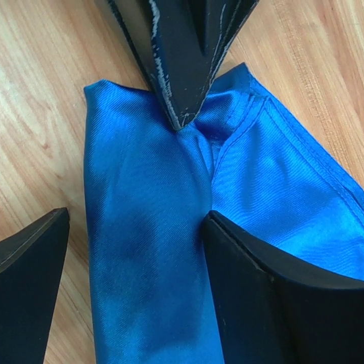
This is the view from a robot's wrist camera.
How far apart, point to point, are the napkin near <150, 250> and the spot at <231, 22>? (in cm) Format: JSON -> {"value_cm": 10.2}
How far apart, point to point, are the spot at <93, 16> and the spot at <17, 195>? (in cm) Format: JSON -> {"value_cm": 9.0}
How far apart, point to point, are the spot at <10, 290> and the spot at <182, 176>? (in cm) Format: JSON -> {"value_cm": 9.6}
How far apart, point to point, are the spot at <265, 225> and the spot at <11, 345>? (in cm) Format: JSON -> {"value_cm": 15.0}
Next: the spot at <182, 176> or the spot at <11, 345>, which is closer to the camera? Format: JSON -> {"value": "spot at <11, 345>"}
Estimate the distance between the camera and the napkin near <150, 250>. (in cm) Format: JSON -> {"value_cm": 15.0}
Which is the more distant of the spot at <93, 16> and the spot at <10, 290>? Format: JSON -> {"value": "spot at <93, 16>"}
